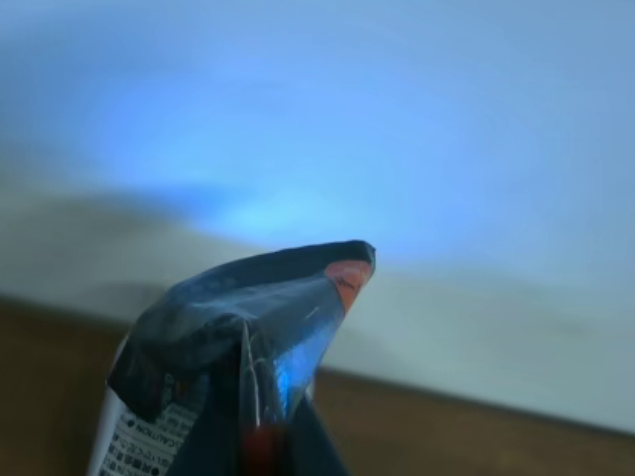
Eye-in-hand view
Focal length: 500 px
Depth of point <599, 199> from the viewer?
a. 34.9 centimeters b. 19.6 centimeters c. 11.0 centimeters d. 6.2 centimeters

b.

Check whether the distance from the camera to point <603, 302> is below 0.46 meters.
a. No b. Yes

b.

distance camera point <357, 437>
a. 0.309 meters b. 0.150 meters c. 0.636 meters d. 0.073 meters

a.

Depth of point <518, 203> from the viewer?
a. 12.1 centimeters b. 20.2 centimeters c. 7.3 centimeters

b.

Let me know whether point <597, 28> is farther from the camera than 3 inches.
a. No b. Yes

b.

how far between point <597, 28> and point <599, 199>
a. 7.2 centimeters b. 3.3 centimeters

a.

